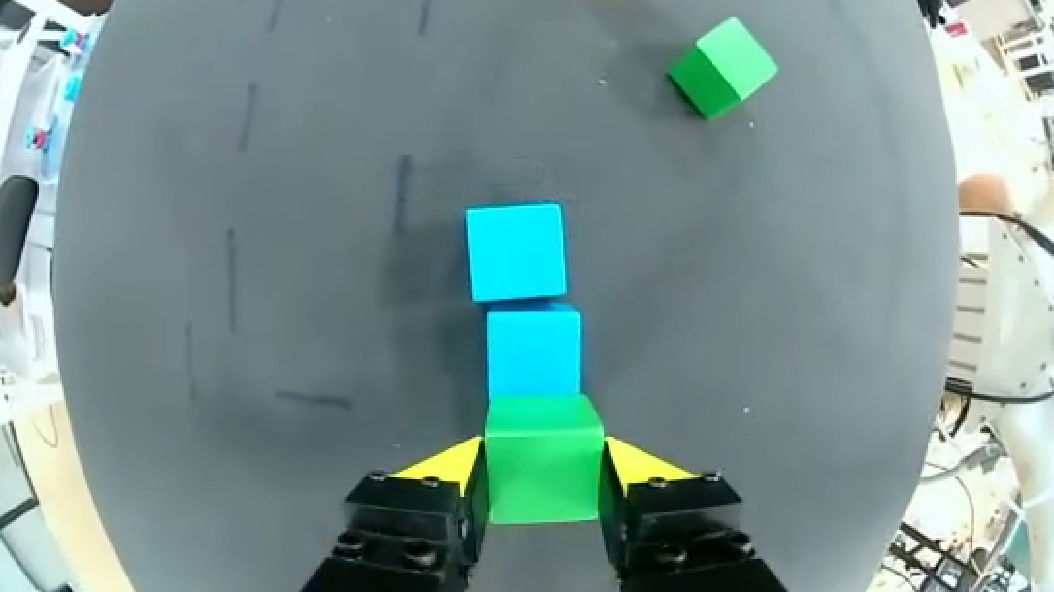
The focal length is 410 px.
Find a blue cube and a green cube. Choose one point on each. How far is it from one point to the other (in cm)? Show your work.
Blue cube: pixel (517, 261), depth ≈ 12.8 cm
Green cube: pixel (728, 65), depth ≈ 13.1 cm
Difference in the image plane ≈ 11.3 cm
Depth difference = 13.1 − 12.8 = 0.3 cm
Distance = √(difference in the image plane² + depth difference²) = √(11.3² + 0.3²) = 11.3 cm
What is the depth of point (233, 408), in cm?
14.8
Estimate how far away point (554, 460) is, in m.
0.098
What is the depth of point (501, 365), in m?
0.130
